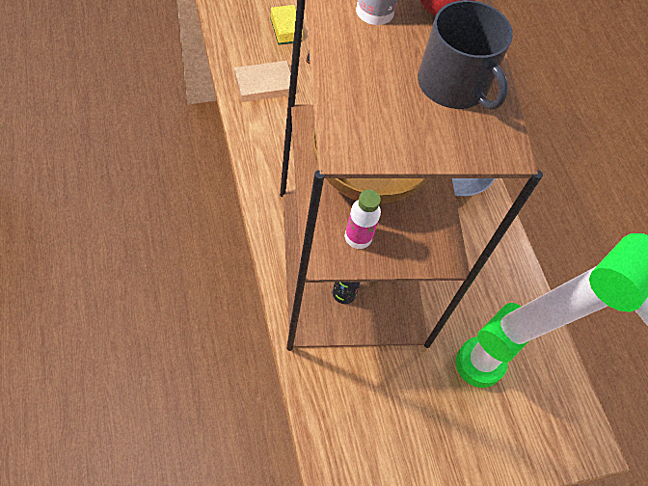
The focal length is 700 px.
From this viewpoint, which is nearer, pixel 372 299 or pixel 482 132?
pixel 482 132

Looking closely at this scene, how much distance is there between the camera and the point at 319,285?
1335 millimetres

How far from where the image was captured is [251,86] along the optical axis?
1539 millimetres

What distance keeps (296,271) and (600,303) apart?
23.35 inches

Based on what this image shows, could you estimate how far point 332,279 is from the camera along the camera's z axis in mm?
1038

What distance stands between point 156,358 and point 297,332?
3.453ft

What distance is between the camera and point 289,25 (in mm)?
1624

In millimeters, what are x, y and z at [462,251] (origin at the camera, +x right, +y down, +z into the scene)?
(213, 13, 1085)

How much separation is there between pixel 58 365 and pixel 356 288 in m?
1.285

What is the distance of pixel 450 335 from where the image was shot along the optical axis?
1.323 metres

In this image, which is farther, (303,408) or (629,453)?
(629,453)

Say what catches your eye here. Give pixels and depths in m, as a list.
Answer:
- box (262,81): 1.549 m
- sponge (283,23): 1.625 m
- mug (458,69): 0.807 m
- bottle (364,220): 0.999 m

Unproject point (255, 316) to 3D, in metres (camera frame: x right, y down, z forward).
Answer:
(-0.229, 0.244, 2.302)

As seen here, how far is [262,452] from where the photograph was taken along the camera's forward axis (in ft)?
6.859

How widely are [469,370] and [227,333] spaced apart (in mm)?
1163

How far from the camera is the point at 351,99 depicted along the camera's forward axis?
0.853 m

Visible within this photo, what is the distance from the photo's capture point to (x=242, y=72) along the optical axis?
5.103 ft
